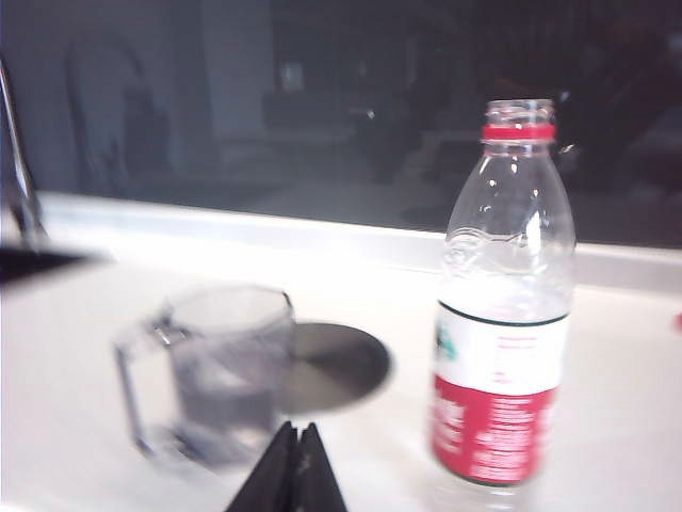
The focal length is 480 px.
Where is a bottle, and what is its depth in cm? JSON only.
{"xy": [509, 240], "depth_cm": 22.5}
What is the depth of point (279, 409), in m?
0.317
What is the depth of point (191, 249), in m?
0.804
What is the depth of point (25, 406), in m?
0.371
